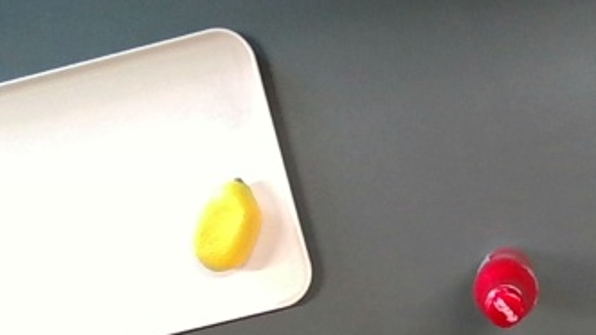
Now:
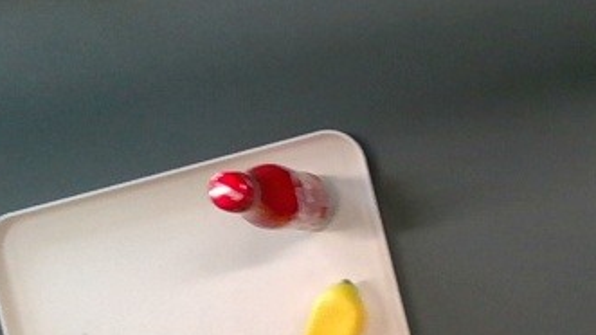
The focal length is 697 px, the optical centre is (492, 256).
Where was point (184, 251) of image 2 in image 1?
[77, 149]
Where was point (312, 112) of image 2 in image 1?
[202, 7]
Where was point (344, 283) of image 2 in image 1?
[236, 182]
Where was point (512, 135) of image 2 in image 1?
[402, 34]
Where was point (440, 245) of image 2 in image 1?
[332, 144]
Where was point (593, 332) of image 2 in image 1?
[483, 230]
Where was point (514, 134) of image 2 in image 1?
[404, 32]
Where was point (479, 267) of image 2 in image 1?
[371, 166]
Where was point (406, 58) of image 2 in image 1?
out of view
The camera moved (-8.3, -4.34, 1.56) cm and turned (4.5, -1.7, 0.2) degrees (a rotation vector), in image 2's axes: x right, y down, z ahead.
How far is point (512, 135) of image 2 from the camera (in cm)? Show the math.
Same point in image 1: (402, 34)
Lens distortion: small
With the camera's turn undone = (402, 34) rotated by (-4.5, 1.7, -0.2) degrees = (424, 94)
Disparity in x = 424 - 512 = -88 px
Pixels from centre = 424 - 492 = -68 px
Depth = (focal length * move right - pixels from centre * move ahead) / disparity = (697 * (-8.3) - (-68) * 1.56) / (-88) = (-5785.1 - (-106.08)) / (-88) = -5679.02 / (-88) = 64.5 cm
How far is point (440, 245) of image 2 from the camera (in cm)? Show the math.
Same point in image 1: (332, 144)
Lens distortion: small
With the camera's turn undone = (332, 144) rotated by (-4.5, 1.7, -0.2) degrees = (355, 201)
Disparity in x = 355 - 440 = -85 px
Pixels from centre = 355 - 492 = -137 px
Depth = (focal length * move right - pixels from centre * move ahead) / disparity = (697 * (-8.3) - (-137) * 1.56) / (-85) = (-5785.1 - (-213.72)) / (-85) = -5571.38 / (-85) = 65.5 cm
